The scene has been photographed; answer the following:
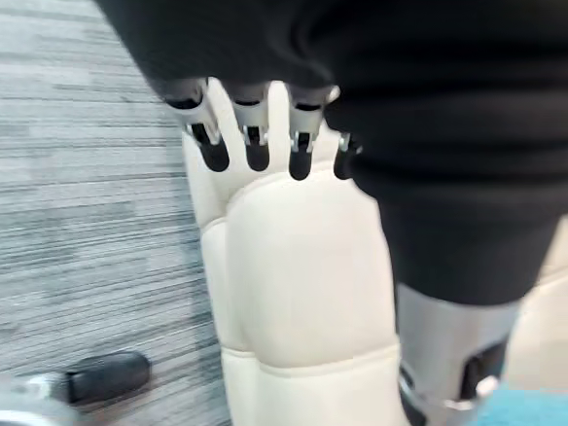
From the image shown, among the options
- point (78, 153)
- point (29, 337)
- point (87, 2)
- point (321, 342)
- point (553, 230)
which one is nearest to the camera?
point (553, 230)

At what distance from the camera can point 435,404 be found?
0.069 m

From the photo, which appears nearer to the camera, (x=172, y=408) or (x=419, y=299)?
(x=419, y=299)

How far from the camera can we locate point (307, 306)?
267mm

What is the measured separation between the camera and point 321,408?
25.2 cm

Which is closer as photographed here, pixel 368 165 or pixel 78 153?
pixel 368 165

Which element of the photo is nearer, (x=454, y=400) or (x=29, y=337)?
(x=454, y=400)

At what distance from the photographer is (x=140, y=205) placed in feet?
1.912

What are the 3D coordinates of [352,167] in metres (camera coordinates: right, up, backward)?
(0.015, 0.010, -0.064)

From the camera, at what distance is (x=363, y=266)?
27.7cm

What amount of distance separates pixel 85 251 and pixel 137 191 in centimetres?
13.9

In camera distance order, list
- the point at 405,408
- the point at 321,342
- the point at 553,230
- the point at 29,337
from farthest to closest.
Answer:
the point at 29,337 > the point at 321,342 > the point at 405,408 > the point at 553,230

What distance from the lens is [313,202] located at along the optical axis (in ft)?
0.935

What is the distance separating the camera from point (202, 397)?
53.5 centimetres

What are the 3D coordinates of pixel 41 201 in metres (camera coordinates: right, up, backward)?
(-0.413, 0.018, -0.526)

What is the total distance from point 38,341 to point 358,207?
1.760 feet

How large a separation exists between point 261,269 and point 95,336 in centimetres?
39.0

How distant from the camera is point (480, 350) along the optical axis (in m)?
0.059

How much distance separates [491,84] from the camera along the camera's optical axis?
0.041m

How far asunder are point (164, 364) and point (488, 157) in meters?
0.609

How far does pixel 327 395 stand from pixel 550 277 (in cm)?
37.4

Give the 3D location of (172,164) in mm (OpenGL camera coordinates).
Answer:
(-229, 98, -627)

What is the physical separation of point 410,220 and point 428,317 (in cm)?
2.2
